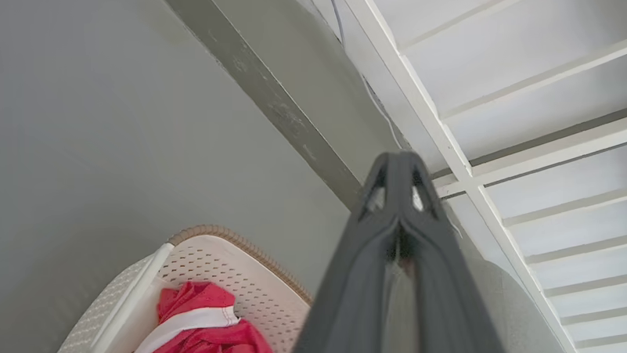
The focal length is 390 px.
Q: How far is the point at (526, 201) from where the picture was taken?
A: 43.8 in
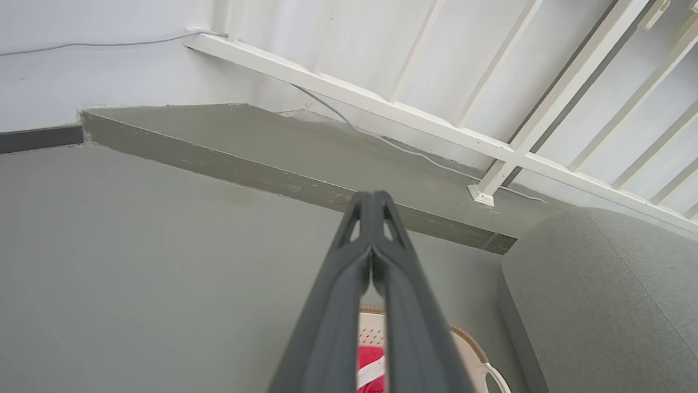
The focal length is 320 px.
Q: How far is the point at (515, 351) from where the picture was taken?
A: 25.5 in
